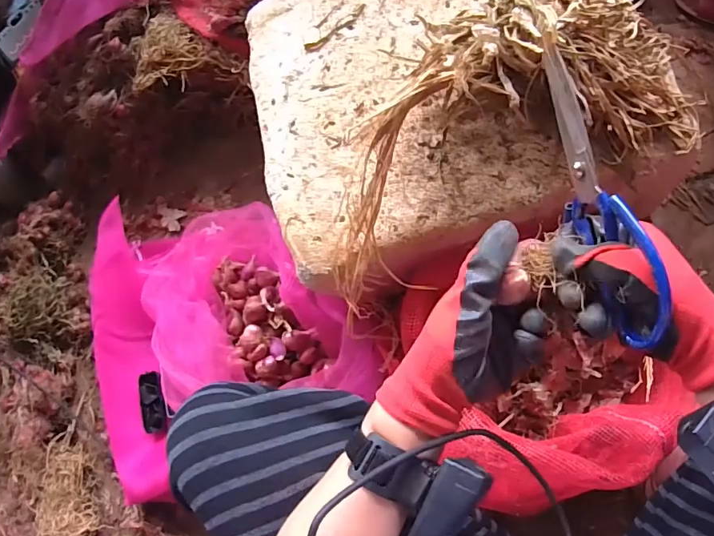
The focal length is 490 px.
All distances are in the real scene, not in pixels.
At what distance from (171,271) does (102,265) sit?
11.71 inches

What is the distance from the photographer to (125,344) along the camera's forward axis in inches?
34.56

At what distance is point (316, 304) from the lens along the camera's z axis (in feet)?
2.13

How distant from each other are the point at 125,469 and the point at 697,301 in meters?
0.98

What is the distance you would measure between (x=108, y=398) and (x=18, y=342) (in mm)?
407

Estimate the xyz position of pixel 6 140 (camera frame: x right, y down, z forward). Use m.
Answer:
(-0.987, -0.346, 1.068)

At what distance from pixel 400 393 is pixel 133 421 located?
74.9cm

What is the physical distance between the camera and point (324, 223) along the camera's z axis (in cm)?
50.5

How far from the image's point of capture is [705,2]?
0.69 meters

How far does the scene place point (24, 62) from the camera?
1.01m

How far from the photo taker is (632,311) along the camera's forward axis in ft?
0.92

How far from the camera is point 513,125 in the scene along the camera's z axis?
1.473 ft

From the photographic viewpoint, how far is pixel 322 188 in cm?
51.3

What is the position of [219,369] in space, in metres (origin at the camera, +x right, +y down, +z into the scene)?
(-0.206, 0.145, 0.692)

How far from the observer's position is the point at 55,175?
1.25 m

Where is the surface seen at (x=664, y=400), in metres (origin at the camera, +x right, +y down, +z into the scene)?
(0.301, 0.133, 0.405)
